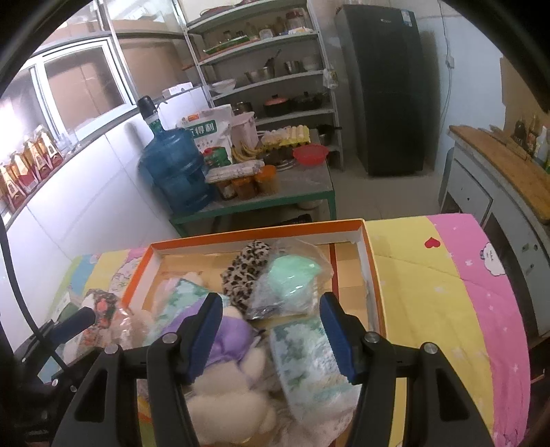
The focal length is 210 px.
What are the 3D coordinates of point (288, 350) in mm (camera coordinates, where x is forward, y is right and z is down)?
(127, 11, 74)

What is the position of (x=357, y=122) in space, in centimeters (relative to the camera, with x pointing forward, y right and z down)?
(155.3, 75.2, -104.8)

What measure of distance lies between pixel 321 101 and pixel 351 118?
39.1 cm

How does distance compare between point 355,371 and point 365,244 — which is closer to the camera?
point 355,371

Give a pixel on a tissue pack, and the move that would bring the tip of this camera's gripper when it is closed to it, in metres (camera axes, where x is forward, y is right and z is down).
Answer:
(306, 358), offset (-0.006, 0.021, 0.041)

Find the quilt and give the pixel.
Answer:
(430,309)

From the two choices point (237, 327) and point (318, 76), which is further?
point (318, 76)

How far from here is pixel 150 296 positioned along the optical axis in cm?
25.5

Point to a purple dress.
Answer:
[230, 340]

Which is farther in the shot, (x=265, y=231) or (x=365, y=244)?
(x=265, y=231)

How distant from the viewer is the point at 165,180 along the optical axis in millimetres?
854

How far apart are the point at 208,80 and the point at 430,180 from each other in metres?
2.155

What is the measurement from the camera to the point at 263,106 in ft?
5.528

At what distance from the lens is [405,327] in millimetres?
151

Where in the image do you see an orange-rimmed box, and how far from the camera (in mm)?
[258,230], 244 mm

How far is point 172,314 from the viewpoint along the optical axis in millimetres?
151

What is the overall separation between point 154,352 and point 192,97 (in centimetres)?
168.9

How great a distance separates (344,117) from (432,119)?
2.761 feet

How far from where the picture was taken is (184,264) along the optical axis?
279 millimetres

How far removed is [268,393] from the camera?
112mm

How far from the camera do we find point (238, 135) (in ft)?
3.806
